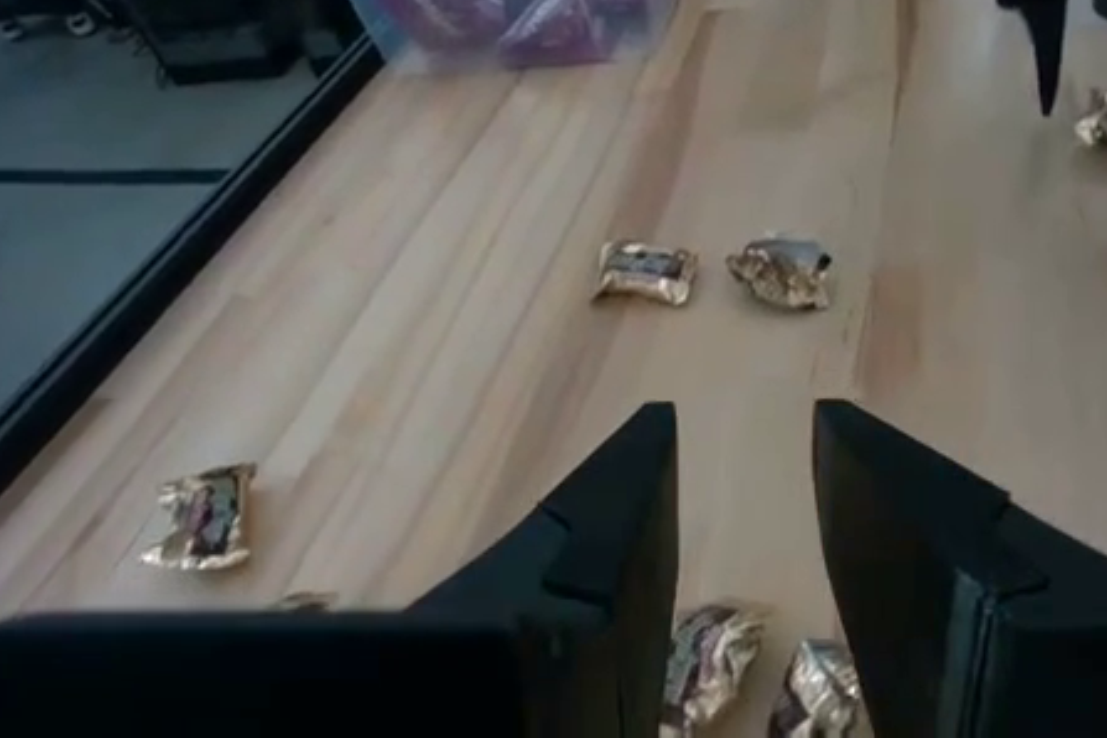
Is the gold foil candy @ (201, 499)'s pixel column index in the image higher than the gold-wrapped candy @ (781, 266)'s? No.
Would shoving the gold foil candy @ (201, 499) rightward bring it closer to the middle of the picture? Yes.
